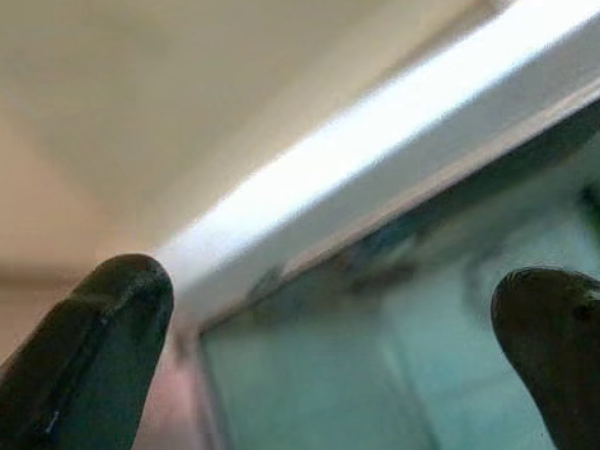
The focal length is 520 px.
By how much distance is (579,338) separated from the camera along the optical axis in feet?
0.255

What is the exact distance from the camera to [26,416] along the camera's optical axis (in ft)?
0.189

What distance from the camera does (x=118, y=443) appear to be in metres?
0.077

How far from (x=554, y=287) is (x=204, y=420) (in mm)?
1066

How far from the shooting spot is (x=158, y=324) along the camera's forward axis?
9.5cm

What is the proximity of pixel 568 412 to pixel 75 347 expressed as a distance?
75mm

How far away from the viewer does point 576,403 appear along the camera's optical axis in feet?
0.261

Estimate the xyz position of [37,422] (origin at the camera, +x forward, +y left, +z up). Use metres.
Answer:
(0.057, 0.030, -0.022)

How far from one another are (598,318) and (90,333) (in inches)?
2.80

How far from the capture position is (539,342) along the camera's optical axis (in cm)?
8.8

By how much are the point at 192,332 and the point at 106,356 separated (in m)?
1.123

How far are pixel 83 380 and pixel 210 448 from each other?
1066 mm

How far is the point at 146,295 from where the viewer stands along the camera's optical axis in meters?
0.087

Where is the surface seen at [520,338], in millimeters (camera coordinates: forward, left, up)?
(93, -40, -21)

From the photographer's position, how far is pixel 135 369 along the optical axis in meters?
0.081

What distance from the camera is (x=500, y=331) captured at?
3.94 inches

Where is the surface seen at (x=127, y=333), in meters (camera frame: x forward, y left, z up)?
(0.077, 0.026, -0.016)
